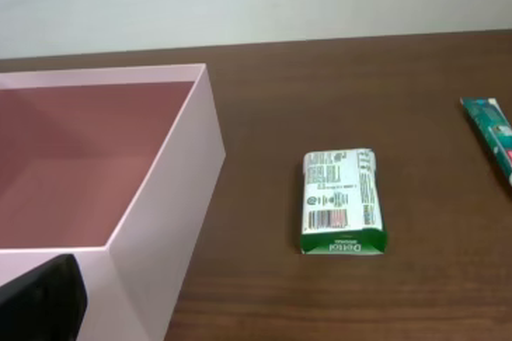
**If the photo were rotated 90 degrees clockwise, which would be further right: the teal toothpaste tube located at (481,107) or the green soap packet located at (341,230)?
A: the green soap packet
B: the teal toothpaste tube**
B

**For someone facing the camera, would it be right to tell them the teal toothpaste tube is on their right compared to the green soap packet located at (341,230)?
A: no
B: yes**
A

**The teal toothpaste tube would vanish from the frame earliest under a pan in which direction, right or left?
A: right
B: left**
B

